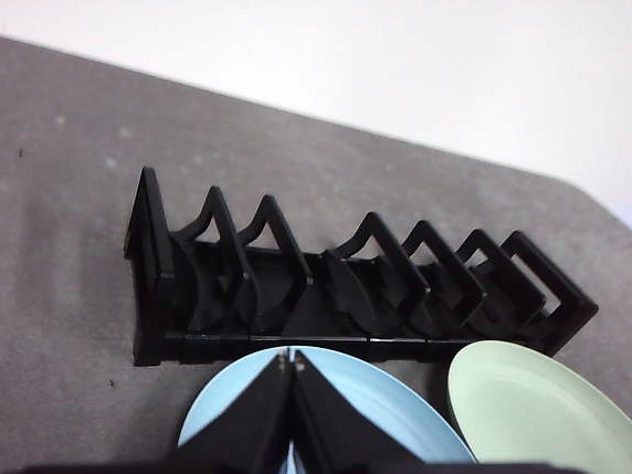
[INFO] hand move to the green plate at (530,410): Right 20.7 centimetres, down 19.9 centimetres, forward 26.0 centimetres
[INFO] move to the blue plate at (370,403) in tool frame: Right 5.7 centimetres, down 14.9 centimetres, forward 20.0 centimetres
[INFO] side offset from the jaws to the rack at (348,290): Right 5.0 centimetres
[INFO] jaw tips to the rack at (348,290) forward along the tool axis: 29.8 centimetres
